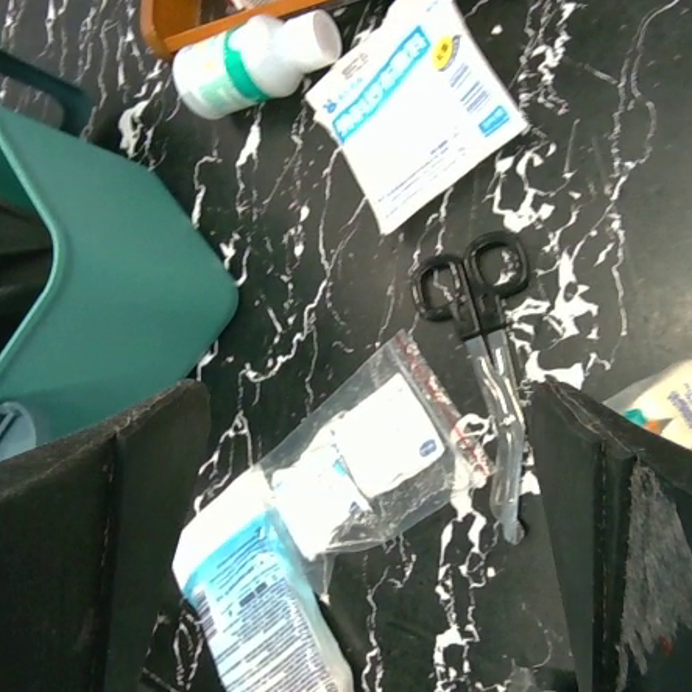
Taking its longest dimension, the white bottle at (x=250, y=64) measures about 10 centimeters.
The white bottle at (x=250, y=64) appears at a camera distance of 34 centimeters.
